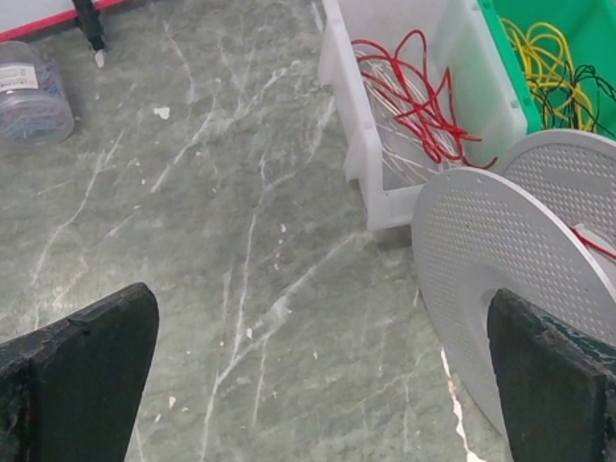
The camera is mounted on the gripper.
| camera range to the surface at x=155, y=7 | 20 in |
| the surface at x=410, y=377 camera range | 16 in |
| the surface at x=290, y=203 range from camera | 18 in |
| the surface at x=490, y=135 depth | 17 in |
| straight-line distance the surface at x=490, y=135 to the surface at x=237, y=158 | 8 in |
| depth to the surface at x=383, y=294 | 17 in |
